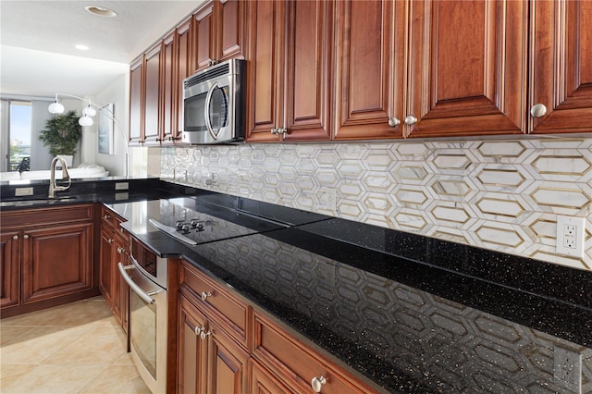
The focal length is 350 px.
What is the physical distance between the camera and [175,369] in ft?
5.07

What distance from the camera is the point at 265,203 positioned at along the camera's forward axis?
84.0 inches

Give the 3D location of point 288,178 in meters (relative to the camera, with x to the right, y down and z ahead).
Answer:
(-0.04, -0.10, 1.96)

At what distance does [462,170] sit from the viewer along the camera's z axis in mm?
1203

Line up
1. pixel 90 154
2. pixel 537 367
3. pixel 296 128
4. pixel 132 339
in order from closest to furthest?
pixel 537 367 → pixel 296 128 → pixel 132 339 → pixel 90 154

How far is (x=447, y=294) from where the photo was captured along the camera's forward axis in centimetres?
105

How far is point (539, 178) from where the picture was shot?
1.03 m

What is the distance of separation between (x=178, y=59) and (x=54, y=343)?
7.03ft

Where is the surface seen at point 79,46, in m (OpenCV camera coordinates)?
(-2.29, -1.59, 3.72)

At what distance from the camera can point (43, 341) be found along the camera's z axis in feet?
7.94

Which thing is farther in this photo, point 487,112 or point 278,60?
point 278,60

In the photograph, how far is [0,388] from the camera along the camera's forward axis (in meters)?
1.93

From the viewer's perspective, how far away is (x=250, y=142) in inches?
69.4

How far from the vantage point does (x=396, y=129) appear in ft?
3.41

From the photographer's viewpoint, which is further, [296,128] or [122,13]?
[122,13]

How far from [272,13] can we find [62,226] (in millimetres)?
2426

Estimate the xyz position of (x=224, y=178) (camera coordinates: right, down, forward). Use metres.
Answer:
(-0.52, -0.13, 2.57)

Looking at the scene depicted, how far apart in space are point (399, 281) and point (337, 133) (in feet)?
1.79

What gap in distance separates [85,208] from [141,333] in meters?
1.59

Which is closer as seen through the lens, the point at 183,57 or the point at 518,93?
the point at 518,93

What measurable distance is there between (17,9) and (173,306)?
2929mm

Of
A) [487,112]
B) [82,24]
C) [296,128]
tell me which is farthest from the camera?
[82,24]

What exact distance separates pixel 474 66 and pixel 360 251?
860mm
